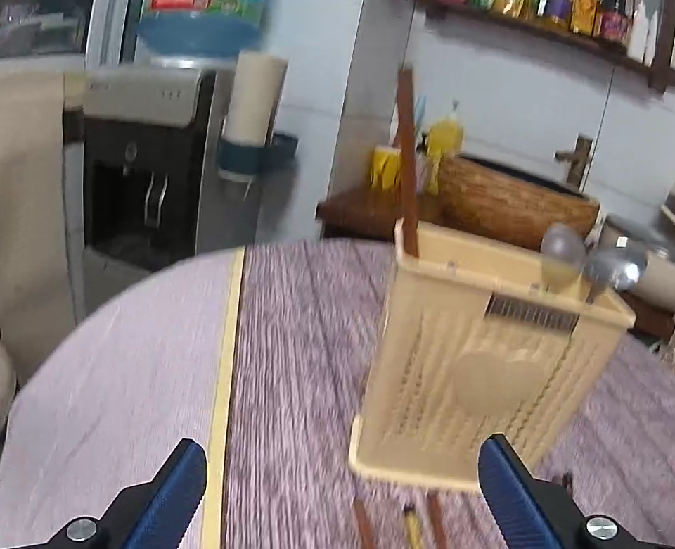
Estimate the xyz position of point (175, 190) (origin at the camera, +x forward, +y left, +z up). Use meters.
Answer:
(0.746, 0.296, 0.160)

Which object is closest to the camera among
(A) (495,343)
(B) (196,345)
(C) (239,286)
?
(A) (495,343)

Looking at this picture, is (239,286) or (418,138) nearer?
(239,286)

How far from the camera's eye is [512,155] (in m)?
1.117

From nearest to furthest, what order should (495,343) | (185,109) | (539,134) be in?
(495,343)
(185,109)
(539,134)

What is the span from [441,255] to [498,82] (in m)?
1.037

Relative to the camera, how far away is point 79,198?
0.832 m

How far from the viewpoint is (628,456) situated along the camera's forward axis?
1.018ft

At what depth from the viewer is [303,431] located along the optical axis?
292 millimetres

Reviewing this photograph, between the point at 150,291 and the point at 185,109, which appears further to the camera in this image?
the point at 185,109

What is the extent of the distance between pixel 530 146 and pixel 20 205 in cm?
125.4

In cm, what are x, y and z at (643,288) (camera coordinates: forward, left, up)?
(69.4, -60.1, -0.9)

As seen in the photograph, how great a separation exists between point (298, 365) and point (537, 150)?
3.374 ft

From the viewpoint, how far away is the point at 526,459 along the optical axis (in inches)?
9.72

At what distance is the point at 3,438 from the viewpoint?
0.351 m

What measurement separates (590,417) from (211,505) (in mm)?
356

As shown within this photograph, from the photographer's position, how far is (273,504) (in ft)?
0.754

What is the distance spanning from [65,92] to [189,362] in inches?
29.35

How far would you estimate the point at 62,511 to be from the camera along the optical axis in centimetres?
18.6

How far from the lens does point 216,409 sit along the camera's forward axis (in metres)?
0.297

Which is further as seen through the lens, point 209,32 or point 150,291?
point 209,32

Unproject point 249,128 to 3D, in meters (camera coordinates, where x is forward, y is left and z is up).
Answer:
(0.720, 0.154, 0.259)

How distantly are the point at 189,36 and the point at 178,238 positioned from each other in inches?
15.69
